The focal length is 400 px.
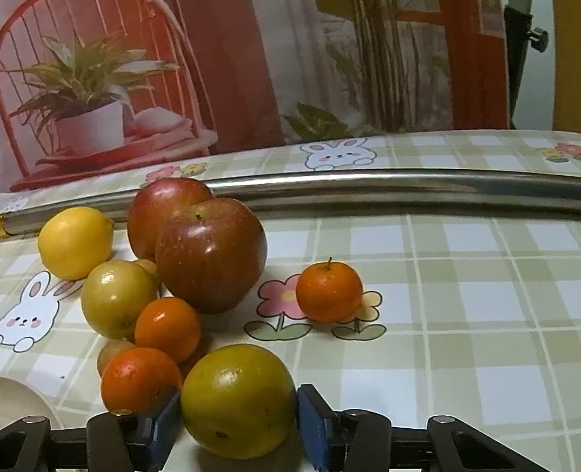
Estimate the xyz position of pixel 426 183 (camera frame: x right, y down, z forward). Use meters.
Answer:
(0.098, -0.040, 0.280)

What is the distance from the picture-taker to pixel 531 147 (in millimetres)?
370

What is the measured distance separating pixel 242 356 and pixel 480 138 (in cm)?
38.4

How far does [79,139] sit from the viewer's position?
2.187ft

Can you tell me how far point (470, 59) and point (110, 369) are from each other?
0.64m

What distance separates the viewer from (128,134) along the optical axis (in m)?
0.67

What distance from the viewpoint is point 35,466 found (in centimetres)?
5.6

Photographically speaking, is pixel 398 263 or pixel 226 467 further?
pixel 398 263

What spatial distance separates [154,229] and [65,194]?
0.990 ft

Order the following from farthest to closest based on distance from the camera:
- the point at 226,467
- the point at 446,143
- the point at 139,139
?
the point at 139,139 → the point at 446,143 → the point at 226,467

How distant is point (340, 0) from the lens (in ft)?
1.74

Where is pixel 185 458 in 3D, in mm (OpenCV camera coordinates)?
(-45, 98, 155)

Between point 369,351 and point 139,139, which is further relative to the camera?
point 139,139

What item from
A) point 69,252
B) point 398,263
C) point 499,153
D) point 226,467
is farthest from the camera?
point 499,153

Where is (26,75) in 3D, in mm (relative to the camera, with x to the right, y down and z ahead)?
(-464, -319, 585)

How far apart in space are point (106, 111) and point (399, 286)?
2.012 ft

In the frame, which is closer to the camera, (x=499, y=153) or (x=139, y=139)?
(x=499, y=153)

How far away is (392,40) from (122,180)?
17.29 inches

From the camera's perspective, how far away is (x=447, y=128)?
2.011 ft

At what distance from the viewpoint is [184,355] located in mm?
193

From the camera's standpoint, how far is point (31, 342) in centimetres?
23.8

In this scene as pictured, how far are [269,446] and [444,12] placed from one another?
62.6 cm

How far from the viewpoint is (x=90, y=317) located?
0.690 ft
